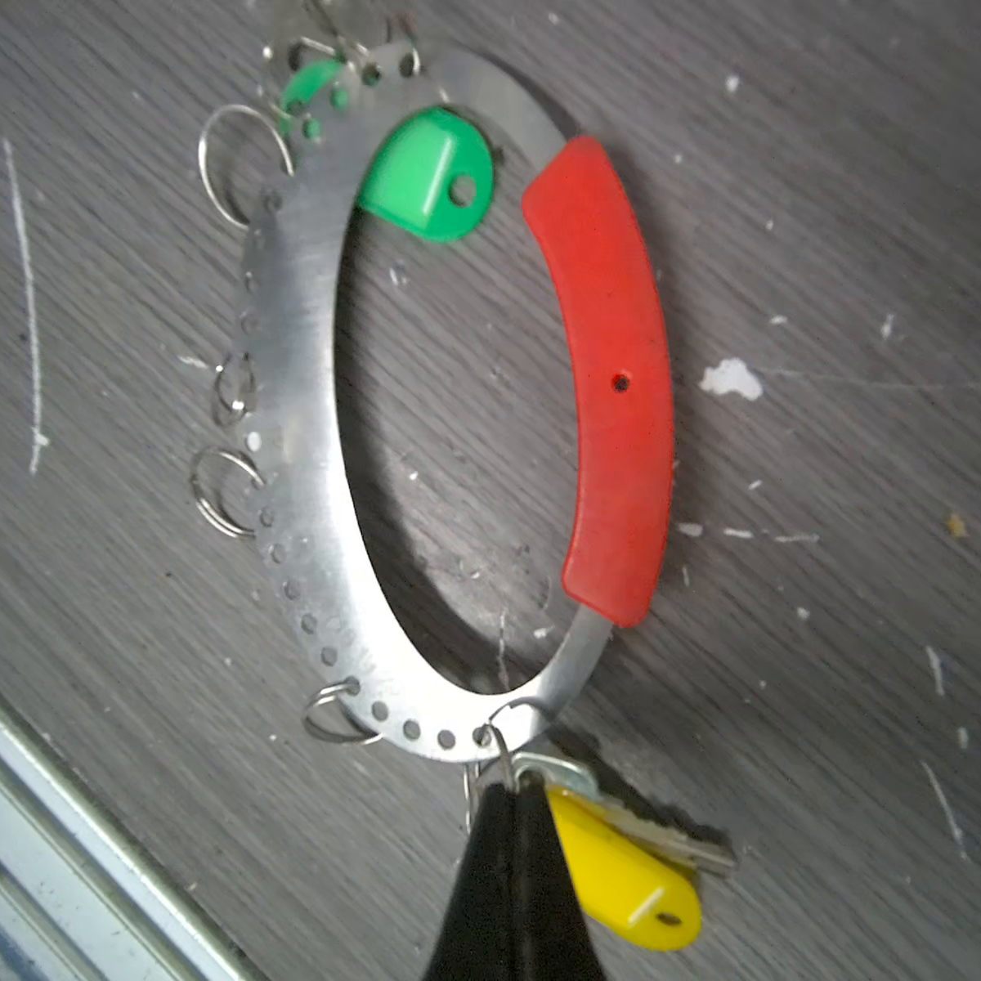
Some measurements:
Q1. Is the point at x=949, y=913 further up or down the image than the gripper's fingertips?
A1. down

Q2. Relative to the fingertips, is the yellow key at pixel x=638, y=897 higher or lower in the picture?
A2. lower

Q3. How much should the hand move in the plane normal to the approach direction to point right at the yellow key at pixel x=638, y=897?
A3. right: 2.8 cm, down: 3.6 cm

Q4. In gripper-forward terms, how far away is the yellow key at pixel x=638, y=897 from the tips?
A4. 0.6 cm

